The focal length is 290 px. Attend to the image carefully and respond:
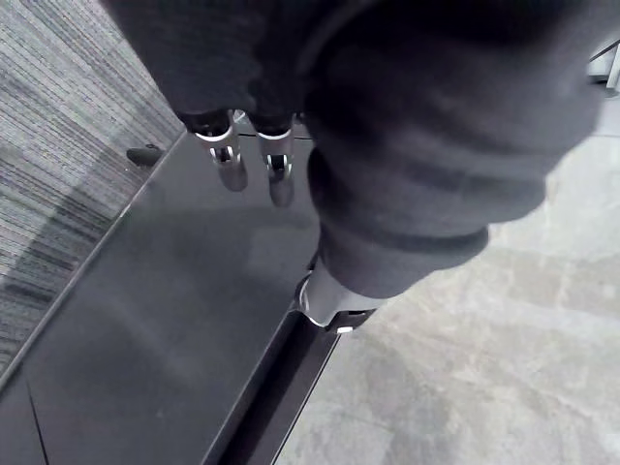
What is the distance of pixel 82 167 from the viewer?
541 millimetres

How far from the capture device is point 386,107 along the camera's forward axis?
0.048m

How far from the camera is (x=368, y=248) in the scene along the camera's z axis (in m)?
0.068

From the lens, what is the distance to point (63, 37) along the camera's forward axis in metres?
0.472

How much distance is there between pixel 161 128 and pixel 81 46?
17.4cm

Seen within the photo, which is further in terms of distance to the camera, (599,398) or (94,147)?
(94,147)

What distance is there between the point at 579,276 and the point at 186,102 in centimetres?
16.8

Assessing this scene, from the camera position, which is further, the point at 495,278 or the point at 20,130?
the point at 20,130

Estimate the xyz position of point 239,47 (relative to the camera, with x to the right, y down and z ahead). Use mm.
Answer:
(-16, -40, 60)

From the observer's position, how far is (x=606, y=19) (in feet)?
0.121

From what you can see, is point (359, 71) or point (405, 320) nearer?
point (359, 71)

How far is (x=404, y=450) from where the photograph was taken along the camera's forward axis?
12.9 cm

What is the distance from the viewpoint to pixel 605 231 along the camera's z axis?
0.130 meters

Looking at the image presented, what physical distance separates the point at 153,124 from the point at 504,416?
0.717m

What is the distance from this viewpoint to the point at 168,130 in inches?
24.87

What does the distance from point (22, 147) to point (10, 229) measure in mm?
139

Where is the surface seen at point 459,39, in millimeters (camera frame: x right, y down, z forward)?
(19, -28, 40)

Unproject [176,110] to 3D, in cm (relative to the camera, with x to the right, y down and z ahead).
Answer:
(-4.7, -4.4, 9.8)

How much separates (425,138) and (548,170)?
1.05 inches

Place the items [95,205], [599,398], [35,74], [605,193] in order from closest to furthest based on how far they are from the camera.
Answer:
[599,398] → [605,193] → [35,74] → [95,205]

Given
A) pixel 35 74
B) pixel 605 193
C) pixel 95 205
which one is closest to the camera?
pixel 605 193

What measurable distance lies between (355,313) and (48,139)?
64.5 cm

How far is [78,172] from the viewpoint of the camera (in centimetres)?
54.0
